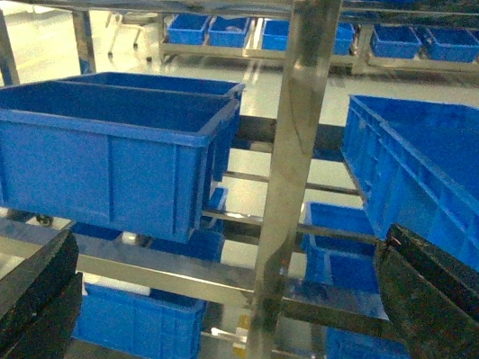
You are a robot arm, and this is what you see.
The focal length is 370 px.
Which way to the deep royal-blue ribbed crate at (x=107, y=157) from the tool tip, left or right?
left
Moving forward 0.18 metres along where it's aimed, does the hand stay short of the deep royal-blue ribbed crate at (x=107, y=157)?
yep
